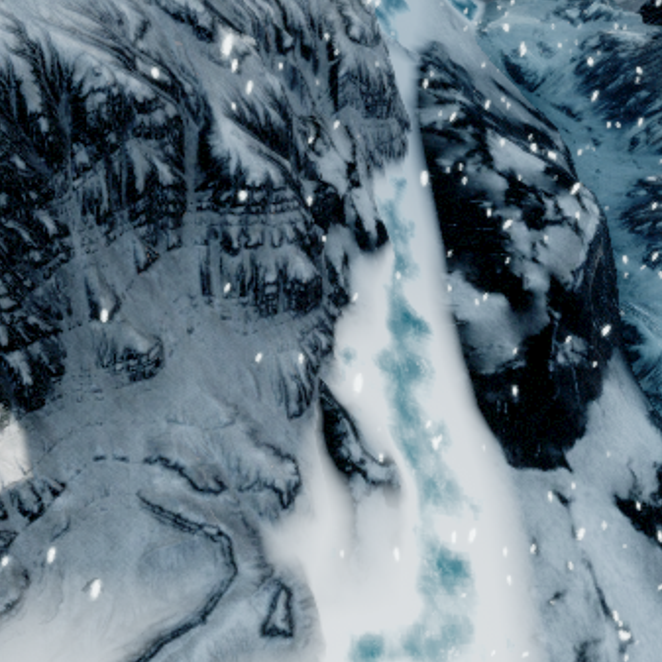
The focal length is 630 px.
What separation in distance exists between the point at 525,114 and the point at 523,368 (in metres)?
6.42

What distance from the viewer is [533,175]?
10.1 m

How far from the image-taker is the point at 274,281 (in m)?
5.89

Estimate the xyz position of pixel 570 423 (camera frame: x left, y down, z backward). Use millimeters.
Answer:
(-3251, 1274, -8277)

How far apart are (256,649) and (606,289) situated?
8203 millimetres

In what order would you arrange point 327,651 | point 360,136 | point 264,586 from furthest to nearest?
point 360,136, point 327,651, point 264,586

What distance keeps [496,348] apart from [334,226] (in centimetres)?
269

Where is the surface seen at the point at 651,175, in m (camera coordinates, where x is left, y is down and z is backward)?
(-6.49, -3.04, -13.04)

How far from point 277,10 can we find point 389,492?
578cm

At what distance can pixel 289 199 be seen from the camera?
20.1 ft

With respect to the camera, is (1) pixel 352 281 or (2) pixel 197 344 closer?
(2) pixel 197 344

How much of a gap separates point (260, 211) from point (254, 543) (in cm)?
289

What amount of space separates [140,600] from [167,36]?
441 cm

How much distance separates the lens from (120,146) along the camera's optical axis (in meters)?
4.84

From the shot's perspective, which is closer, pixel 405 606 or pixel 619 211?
pixel 405 606

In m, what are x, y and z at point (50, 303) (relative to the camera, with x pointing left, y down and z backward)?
(1.87, -0.15, -4.36)

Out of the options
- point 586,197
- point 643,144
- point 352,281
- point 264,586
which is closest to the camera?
point 264,586

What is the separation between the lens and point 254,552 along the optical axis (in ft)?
16.3

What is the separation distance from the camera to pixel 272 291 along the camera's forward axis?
19.3ft

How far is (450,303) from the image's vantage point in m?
8.61

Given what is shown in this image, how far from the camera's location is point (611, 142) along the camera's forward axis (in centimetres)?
1349

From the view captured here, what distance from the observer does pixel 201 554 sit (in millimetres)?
4697

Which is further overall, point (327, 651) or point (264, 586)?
point (327, 651)
